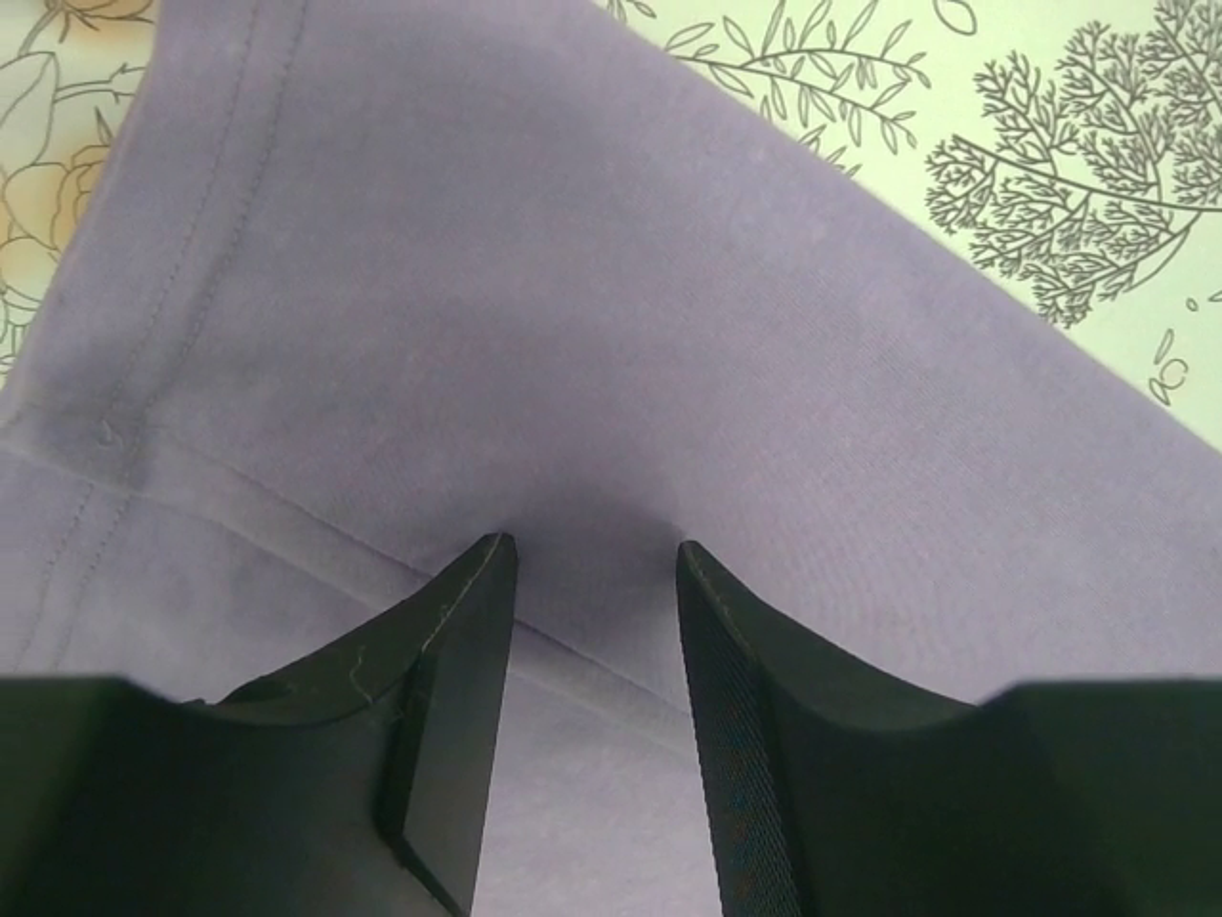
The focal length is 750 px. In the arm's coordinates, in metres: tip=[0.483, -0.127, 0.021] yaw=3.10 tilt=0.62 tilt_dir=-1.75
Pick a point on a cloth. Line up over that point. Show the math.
Cloth: at (426, 276)
Going straight down, the gripper lands at: (587, 547)
Gap right in the image ≈ -0.029 m
Gap up in the image ≈ 0.054 m
Image right, in the arm's axes = (cos(yaw), sin(yaw)) = (cos(3.10), sin(3.10)) = (-0.999, 0.042)
Image up, in the arm's axes = (-sin(yaw), cos(yaw)) = (-0.042, -0.999)
Move = gap right × image right + gap up × image up = -0.029 × (-0.999, 0.042) + 0.054 × (-0.042, -0.999) = (0.027, -0.055) m
Target = tip + move = (0.483, -0.127) + (0.027, -0.055) = (0.510, -0.182) m
Length of the move = √(0.027² + (-0.055)²) = 0.061 m
Lined up already (within 0.02 m)? 0.061 ≥ 0.02, so no
